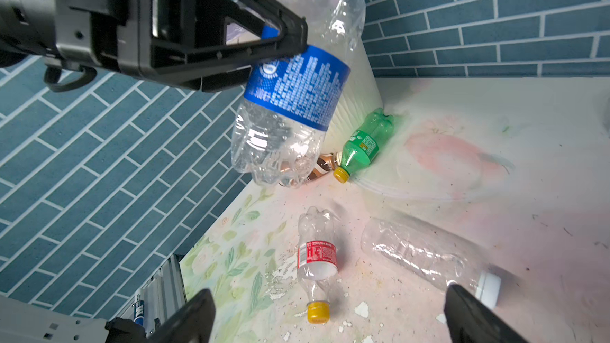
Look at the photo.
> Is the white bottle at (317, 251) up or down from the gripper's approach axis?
down
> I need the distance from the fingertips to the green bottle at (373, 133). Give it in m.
0.389
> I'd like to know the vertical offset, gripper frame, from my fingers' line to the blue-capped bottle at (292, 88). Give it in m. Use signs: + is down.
-0.063
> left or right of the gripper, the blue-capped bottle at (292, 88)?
left
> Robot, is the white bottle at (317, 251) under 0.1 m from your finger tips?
no
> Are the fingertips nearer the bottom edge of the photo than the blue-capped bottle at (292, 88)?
yes
